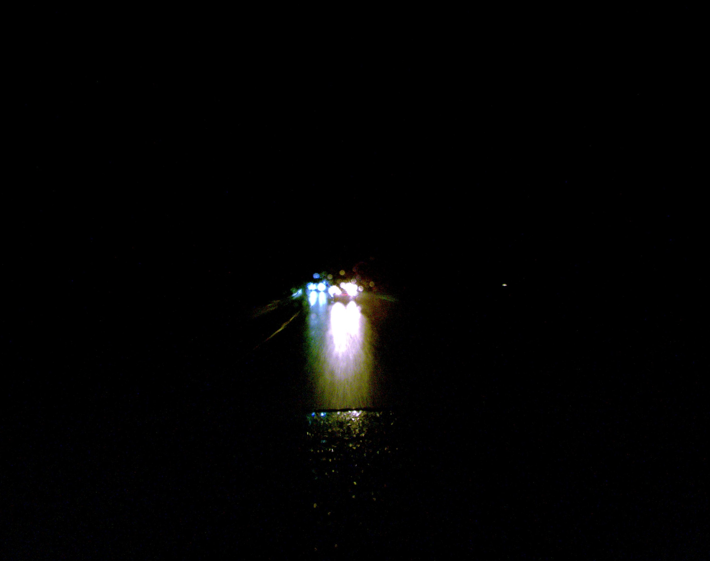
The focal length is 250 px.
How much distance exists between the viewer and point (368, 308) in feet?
46.9

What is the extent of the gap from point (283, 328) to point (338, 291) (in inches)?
433

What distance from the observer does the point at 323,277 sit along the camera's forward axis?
63.6 metres

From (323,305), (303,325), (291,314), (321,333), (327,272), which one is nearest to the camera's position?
(321,333)

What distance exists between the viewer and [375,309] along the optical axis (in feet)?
45.0

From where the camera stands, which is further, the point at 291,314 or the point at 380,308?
the point at 380,308

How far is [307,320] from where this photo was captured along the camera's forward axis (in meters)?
11.1

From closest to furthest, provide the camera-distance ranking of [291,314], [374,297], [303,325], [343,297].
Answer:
[303,325] < [291,314] < [343,297] < [374,297]

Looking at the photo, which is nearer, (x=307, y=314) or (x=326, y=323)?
(x=326, y=323)

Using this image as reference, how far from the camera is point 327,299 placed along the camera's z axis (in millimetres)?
21902

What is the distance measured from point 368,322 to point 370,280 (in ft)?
174

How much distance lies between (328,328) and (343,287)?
42.4 ft

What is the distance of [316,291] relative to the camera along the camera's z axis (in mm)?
39402

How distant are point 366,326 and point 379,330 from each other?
0.83 metres

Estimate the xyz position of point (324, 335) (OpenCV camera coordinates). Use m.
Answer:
(-1.00, 1.64, 7.81)

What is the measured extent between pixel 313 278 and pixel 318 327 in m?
59.7

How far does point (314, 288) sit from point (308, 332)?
101 ft

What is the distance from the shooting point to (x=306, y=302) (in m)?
19.2

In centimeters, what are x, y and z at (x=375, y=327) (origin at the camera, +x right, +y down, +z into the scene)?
(70, 157, 896)

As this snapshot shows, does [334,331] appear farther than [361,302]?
No

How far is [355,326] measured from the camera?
9.17m

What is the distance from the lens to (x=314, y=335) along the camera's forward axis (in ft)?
25.6

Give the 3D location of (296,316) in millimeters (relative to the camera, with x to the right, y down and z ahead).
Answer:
(-2878, 1591, 11938)
